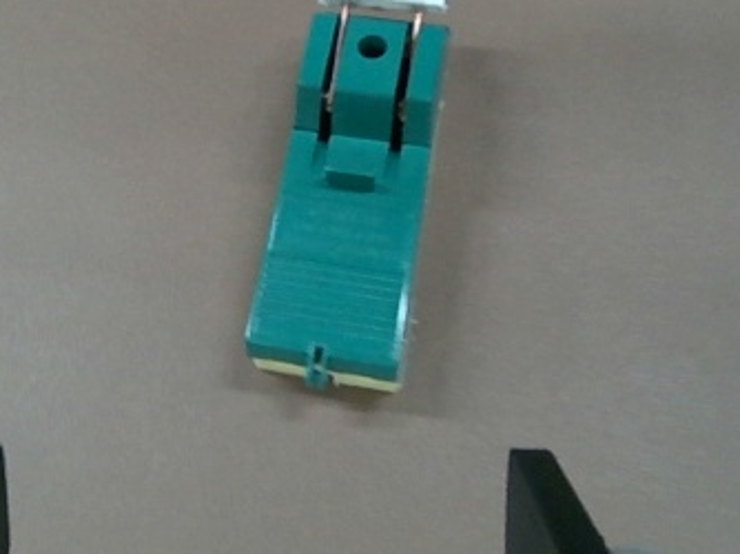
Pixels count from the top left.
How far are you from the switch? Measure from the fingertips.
The switch is 10.6 cm away.
